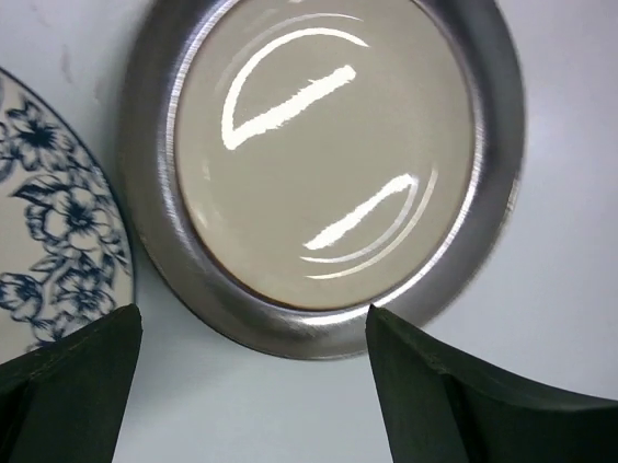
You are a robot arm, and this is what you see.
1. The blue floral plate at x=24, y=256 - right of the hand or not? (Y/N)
N
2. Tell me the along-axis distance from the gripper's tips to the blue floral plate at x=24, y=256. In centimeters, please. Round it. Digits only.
5
